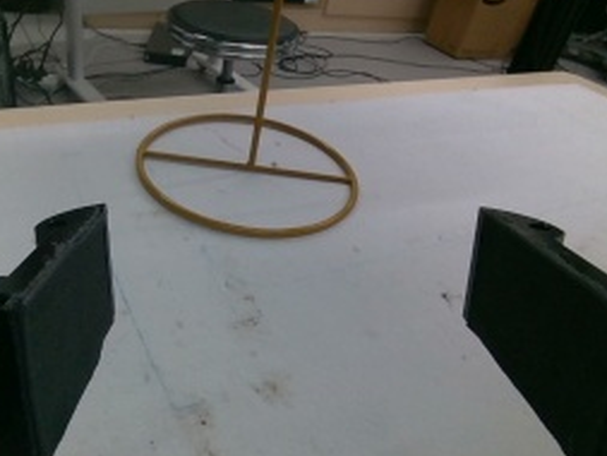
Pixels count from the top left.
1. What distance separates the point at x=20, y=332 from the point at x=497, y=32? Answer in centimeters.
Somewhere around 316.3 cm.
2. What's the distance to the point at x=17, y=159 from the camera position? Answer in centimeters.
The camera is 32.7 cm from the point at x=17, y=159.
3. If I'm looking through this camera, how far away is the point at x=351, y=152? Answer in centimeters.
I'd estimate 43.2 cm.
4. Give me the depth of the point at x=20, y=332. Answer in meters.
Estimated at 0.064 m.
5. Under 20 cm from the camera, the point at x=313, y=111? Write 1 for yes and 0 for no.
0
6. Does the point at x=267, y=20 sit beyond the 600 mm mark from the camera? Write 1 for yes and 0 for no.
1
